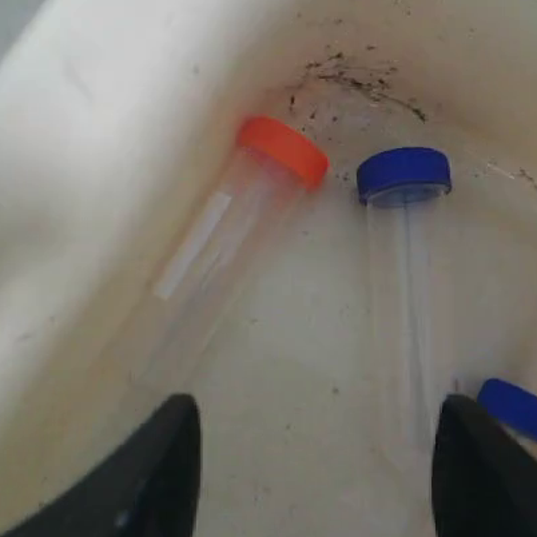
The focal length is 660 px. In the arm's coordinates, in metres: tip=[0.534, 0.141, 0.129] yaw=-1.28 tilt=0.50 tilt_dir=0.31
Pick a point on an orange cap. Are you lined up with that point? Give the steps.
Orange cap: at (266, 135)
Going straight down, the gripper lands at: (319, 403)
Gap right in the picture ~ -0.022 m
Gap up in the picture ~ 0.095 m
Picture right, in the arm's axes = (cos(yaw), sin(yaw)) = (cos(-1.28), sin(-1.28)) = (0.287, -0.958)
Picture up, in the arm's axes = (-sin(yaw), cos(yaw)) = (0.958, 0.287)
Move = gap right * picture right + gap up * picture up = -0.022 * (0.287, -0.958) + 0.095 * (0.958, 0.287) = (0.085, 0.048) m
New position = tip + move = (0.534, 0.141) + (0.085, 0.048) = (0.619, 0.189) m
Length of the move = sqrt(0.085**2 + 0.048**2) = 0.098 m
Lined up (within 0.02 m)? 0.098 >= 0.02, so no
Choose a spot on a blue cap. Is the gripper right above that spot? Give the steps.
Blue cap: at (417, 171)
Going straight down, the gripper lands at: (319, 403)
Gap right in the picture ~ 0.032 m
Gap up in the picture ~ 0.082 m
Picture right, in the arm's axes = (cos(yaw), sin(yaw)) = (cos(-1.28), sin(-1.28)) = (0.287, -0.958)
Picture up, in the arm's axes = (-sin(yaw), cos(yaw)) = (0.958, 0.287)
Move = gap right * picture right + gap up * picture up = 0.032 * (0.287, -0.958) + 0.082 * (0.958, 0.287) = (0.088, -0.007) m
New position = tip + move = (0.534, 0.141) + (0.088, -0.007) = (0.622, 0.134) m
Length of the move = sqrt(0.088**2 + (-0.007)**2) = 0.088 m
Lined up (within 0.02 m)? 0.088 >= 0.02, so no
